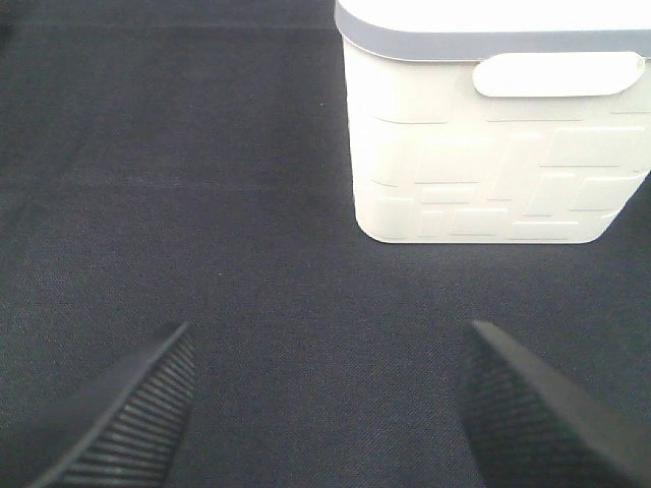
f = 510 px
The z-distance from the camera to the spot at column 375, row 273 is 0.413 meters.
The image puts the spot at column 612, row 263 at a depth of 0.415 meters.
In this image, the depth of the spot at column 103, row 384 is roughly 0.090 meters.
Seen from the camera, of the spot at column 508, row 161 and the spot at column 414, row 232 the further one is the spot at column 414, row 232.
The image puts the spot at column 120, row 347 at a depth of 0.377 meters.
